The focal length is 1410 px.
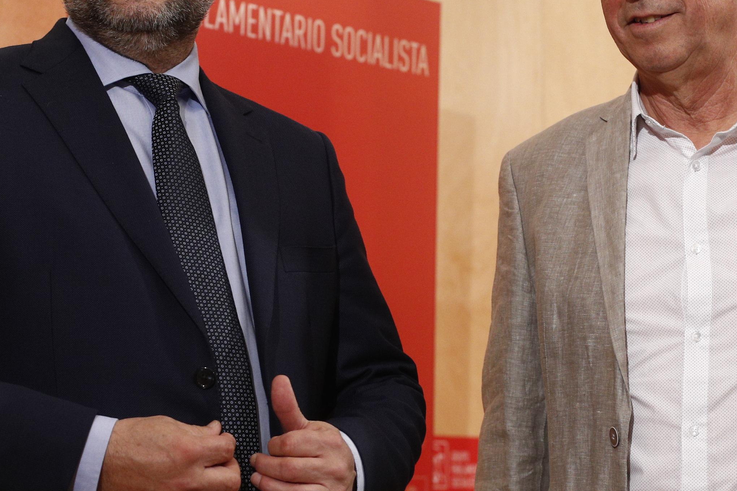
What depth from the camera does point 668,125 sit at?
7.24 feet

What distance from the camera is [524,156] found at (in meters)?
2.31

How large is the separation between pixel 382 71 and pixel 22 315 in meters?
1.91

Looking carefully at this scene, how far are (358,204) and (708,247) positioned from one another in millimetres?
1540

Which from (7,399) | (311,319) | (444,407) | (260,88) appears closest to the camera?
(7,399)

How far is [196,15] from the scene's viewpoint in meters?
2.05

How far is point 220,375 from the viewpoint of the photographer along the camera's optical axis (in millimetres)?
1819

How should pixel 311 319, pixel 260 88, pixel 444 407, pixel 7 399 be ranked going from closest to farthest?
pixel 7 399
pixel 311 319
pixel 260 88
pixel 444 407

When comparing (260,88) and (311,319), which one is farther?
(260,88)

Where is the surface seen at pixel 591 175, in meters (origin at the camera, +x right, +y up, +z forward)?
(0.34, 0.11, 2.15)

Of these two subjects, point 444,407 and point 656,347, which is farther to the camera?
point 444,407

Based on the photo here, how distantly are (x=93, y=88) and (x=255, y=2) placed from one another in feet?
4.51

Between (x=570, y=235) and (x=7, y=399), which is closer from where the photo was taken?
(x=7, y=399)

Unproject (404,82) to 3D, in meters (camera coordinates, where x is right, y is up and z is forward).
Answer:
(0.09, 0.41, 3.59)

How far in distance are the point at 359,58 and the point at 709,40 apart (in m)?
1.43

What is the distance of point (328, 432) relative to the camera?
1782mm

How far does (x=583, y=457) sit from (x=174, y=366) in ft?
2.05

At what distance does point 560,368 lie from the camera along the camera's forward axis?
6.86 feet

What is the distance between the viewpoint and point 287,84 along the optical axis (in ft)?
10.9

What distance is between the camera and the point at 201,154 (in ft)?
6.62

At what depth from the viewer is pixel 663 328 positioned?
201cm

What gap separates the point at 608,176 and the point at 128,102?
0.72 m

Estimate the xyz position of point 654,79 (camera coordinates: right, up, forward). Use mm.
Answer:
(446, 259, 2197)
